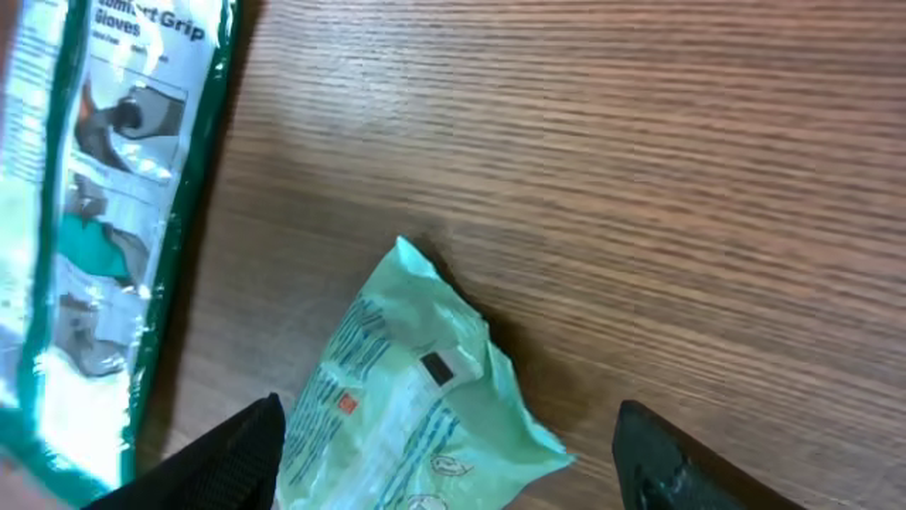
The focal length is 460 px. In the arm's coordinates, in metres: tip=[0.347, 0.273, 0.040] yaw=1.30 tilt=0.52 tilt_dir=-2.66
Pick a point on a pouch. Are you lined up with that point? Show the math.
Pouch: at (412, 411)
Spot straight below the gripper: (493, 374)
Offset right in the image: about -0.019 m
Offset up in the image: about -0.009 m
Image right, in the arm's axes = (cos(yaw), sin(yaw)) = (cos(1.30), sin(1.30)) = (0.267, 0.964)
Image up, in the arm's axes = (-sin(yaw), cos(yaw)) = (-0.964, 0.267)
Move = offset right * image right + offset up * image up = -0.019 * (0.267, 0.964) + (-0.009) * (-0.964, 0.267) = (0.004, -0.021) m
Target = tip + move = (0.347, 0.273) + (0.004, -0.021) = (0.351, 0.252) m
Length of the move = sqrt(0.004^2 + (-0.021)^2) = 0.021 m
Lined up (within 0.02 m)? 0.021 >= 0.02, so no
